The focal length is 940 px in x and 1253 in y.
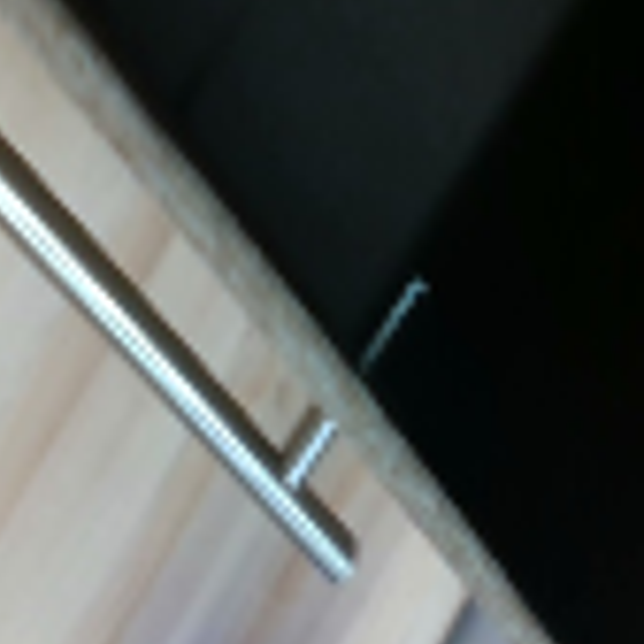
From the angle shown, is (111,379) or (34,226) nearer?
(34,226)

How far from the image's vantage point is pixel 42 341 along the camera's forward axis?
0.56 meters

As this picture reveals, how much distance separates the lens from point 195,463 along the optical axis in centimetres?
62.6

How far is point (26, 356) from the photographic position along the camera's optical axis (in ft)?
1.84

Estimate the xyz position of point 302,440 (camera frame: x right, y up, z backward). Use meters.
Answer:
(-0.005, -0.025, -0.262)

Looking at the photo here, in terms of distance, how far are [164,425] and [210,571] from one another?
0.09 meters

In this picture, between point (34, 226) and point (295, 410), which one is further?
point (295, 410)

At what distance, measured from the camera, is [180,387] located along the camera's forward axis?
241mm

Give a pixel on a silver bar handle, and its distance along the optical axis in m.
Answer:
(103, 279), 0.229 m

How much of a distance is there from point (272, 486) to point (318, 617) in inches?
17.55

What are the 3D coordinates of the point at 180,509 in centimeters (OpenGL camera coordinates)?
(-9.5, -9.4, -63.0)

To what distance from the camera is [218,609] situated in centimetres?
65.8

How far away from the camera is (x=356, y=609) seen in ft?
2.29

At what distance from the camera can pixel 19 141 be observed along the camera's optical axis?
0.53 meters

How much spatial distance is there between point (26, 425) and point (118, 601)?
11.6cm

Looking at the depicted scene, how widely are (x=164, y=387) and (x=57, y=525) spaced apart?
386mm

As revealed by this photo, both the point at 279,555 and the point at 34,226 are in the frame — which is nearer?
the point at 34,226

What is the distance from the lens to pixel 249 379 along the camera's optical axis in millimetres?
628
